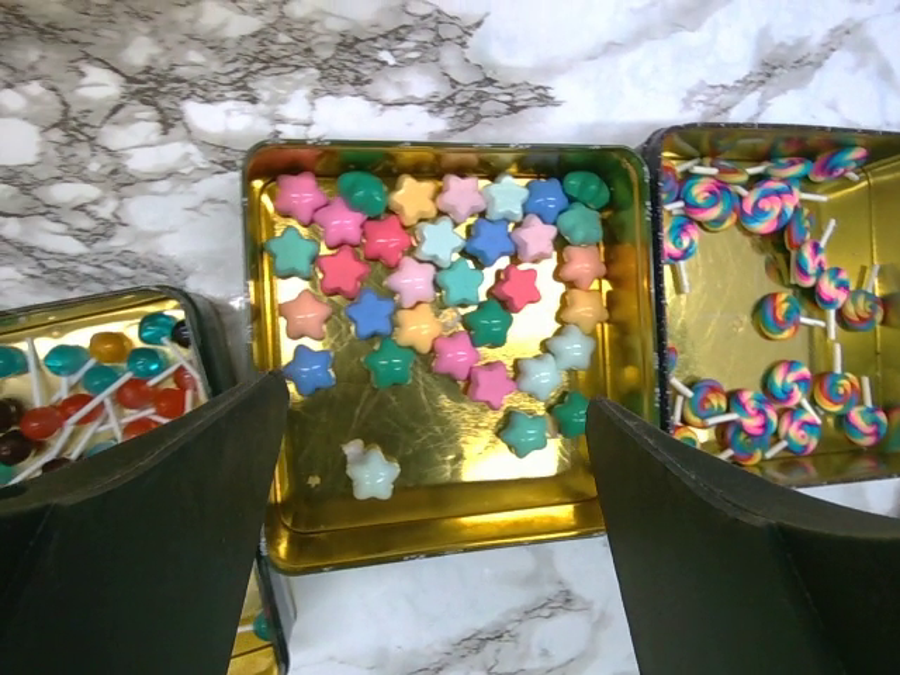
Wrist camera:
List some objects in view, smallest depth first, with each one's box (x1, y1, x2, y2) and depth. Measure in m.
1. star-shaped candy: [264, 226, 319, 278], 0.245 m
2. star-shaped candy: [273, 172, 328, 224], 0.247 m
3. star-shaped candy: [283, 345, 335, 397], 0.248 m
4. star-shaped candy: [278, 290, 332, 340], 0.249 m
5. star-shaped candy: [316, 246, 370, 300], 0.250 m
6. star-shaped candy: [346, 288, 395, 340], 0.253 m
7. star-shaped candy: [363, 338, 415, 388], 0.256 m
8. star-shaped candy: [413, 217, 465, 267], 0.257 m
9. star-shaped candy: [384, 257, 435, 308], 0.258 m
10. star-shaped candy: [436, 174, 485, 222], 0.259 m
11. star-shaped candy: [436, 259, 484, 307], 0.260 m
12. star-shaped candy: [468, 361, 516, 411], 0.262 m
13. star-shaped candy: [482, 174, 529, 221], 0.262 m
14. star-shaped candy: [491, 266, 540, 312], 0.264 m
15. star-shaped candy: [510, 214, 557, 263], 0.265 m
16. star-shaped candy: [523, 179, 570, 224], 0.269 m
17. star-shaped candy: [499, 411, 547, 458], 0.270 m
18. star-shaped candy: [516, 354, 562, 401], 0.270 m
19. gold metal tray: [243, 142, 657, 574], 0.272 m
20. star-shaped candy: [558, 246, 606, 290], 0.273 m

